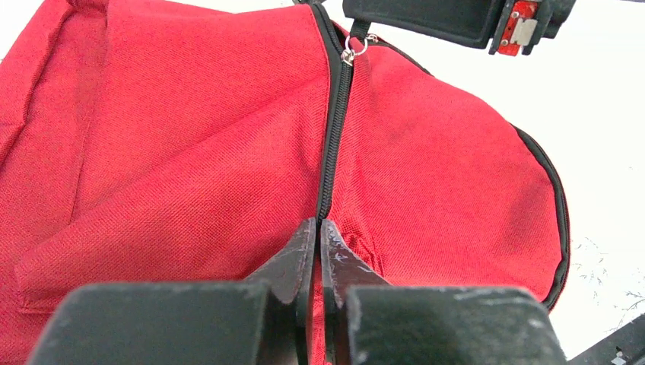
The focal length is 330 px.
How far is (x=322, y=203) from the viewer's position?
17.0cm

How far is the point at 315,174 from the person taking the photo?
0.18 m

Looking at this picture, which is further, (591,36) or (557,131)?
(591,36)

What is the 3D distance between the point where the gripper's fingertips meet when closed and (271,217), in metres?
0.04

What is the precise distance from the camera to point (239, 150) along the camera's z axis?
0.576 feet

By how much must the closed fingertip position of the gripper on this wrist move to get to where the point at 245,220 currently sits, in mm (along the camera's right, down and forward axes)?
(-39, -1, 21)

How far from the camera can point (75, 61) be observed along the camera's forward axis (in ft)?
0.79

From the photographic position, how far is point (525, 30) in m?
0.12

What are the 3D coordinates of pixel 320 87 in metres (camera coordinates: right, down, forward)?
(-0.002, -0.059, 0.196)

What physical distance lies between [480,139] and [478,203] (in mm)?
52

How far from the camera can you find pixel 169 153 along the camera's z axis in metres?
0.20

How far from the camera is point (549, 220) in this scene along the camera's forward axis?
0.23 m

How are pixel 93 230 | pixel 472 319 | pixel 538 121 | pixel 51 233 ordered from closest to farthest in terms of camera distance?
pixel 472 319, pixel 93 230, pixel 51 233, pixel 538 121

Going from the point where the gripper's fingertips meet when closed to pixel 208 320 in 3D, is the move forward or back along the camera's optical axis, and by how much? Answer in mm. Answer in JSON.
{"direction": "back", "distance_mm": 117}

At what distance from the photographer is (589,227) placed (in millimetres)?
415

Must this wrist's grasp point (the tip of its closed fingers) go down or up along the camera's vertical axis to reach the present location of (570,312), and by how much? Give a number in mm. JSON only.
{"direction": "down", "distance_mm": 117}

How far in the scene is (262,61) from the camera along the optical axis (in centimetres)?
20.7

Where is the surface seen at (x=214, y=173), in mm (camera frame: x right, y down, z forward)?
(-57, -6, 169)

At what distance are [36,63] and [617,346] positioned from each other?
0.60 meters

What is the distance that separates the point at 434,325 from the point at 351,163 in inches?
6.34

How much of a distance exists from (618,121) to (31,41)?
795mm

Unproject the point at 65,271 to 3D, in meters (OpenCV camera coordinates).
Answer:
(-0.123, 0.041, 0.154)

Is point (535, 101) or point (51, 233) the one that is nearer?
point (51, 233)

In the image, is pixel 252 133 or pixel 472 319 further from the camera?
pixel 252 133

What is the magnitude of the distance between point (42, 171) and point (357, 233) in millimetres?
201

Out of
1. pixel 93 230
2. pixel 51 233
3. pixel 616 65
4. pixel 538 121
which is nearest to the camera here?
pixel 93 230

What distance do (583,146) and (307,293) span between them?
588mm
